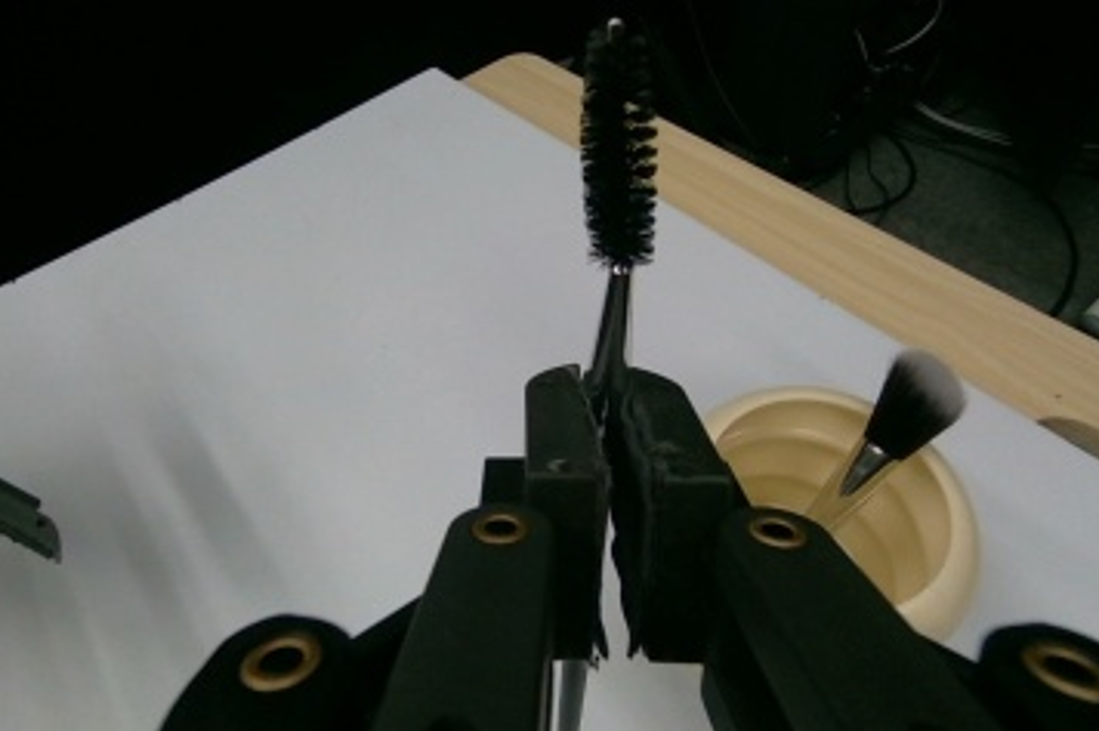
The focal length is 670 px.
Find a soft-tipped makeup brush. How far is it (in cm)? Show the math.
Location: (918, 405)
Endpoints: (854, 511), (942, 363)
Size in pixels = sqrt((942 - 854)**2 + (511 - 363)**2) = 172 px
Actual size ~ 5.8 cm
Distance from the camera = focal length * actual size / size in pixels = 670 * 5.8 / 172 = 22.6 cm
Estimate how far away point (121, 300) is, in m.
0.457
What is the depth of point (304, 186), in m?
0.513
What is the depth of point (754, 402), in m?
0.246
